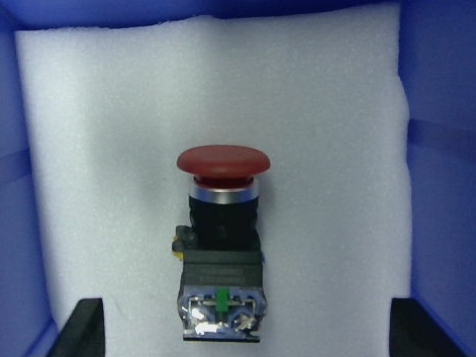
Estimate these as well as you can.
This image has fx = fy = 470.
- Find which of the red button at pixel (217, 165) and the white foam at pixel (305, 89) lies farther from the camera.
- The white foam
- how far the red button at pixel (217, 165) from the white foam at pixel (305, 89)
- About 6.0 centimeters
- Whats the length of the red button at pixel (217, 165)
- About 3.6 centimeters
